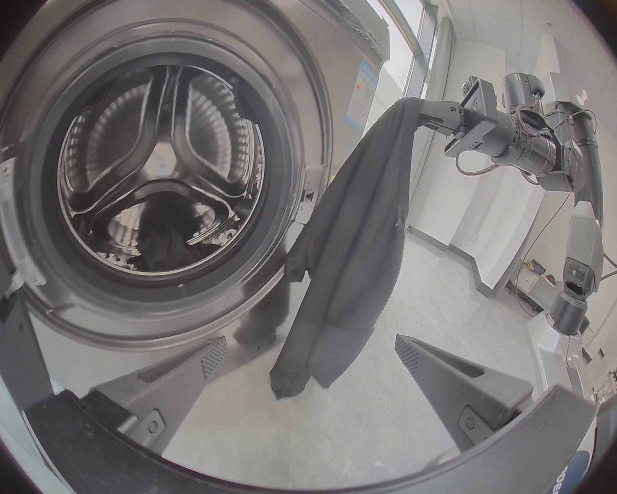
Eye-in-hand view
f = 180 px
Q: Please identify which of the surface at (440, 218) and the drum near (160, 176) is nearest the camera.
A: The drum near (160, 176).
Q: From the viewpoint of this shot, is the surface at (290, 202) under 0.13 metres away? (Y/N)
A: N.
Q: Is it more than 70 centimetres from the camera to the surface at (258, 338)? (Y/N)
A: N.
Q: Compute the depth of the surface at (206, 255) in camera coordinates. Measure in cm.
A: Roughly 34.4 centimetres.
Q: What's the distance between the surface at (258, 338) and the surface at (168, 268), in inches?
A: Roughly 10.2 inches.
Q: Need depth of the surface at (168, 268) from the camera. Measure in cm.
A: Roughly 27.0 centimetres.
